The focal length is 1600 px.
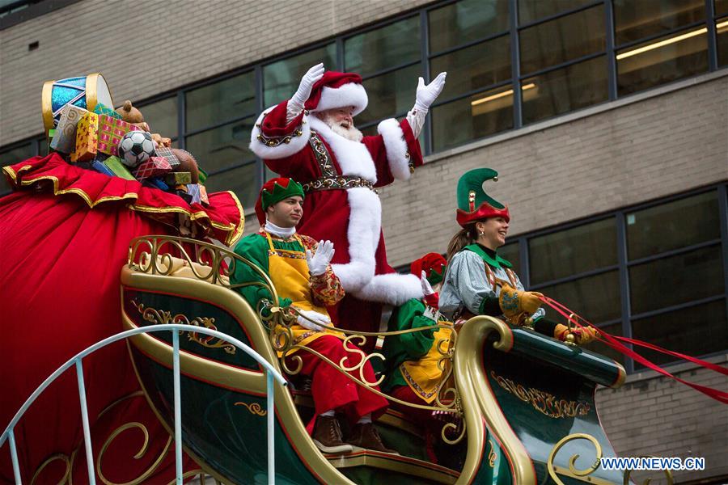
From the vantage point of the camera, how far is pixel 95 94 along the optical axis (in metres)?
12.1

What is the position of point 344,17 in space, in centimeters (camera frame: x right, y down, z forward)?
(-26, -314, 2228)

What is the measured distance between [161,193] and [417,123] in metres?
2.05

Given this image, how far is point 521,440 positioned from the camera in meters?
9.97

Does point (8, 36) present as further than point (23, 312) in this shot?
Yes

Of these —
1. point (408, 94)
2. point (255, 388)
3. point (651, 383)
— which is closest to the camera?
point (255, 388)

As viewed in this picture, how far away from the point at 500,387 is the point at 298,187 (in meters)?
1.98

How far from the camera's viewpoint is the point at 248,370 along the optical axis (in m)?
10.3

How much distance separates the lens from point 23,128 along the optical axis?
25203 millimetres

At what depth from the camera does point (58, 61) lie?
24.8 meters

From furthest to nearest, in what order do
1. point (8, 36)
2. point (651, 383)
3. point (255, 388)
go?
1. point (8, 36)
2. point (651, 383)
3. point (255, 388)

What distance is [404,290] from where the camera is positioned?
11391 mm

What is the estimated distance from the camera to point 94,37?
24.6 metres

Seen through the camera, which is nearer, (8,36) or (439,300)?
(439,300)

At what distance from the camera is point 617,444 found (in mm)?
17906

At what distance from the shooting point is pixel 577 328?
10.8 meters

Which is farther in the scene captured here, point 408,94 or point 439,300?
point 408,94

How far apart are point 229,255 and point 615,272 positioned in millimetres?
9293

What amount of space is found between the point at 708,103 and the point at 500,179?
2.79 m

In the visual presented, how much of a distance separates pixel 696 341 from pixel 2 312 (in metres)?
9.66

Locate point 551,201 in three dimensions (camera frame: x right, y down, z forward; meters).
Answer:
(2.32, -0.51, 19.78)

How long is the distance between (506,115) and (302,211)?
9.91 m

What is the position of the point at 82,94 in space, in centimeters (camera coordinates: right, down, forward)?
(-213, -111, 1207)
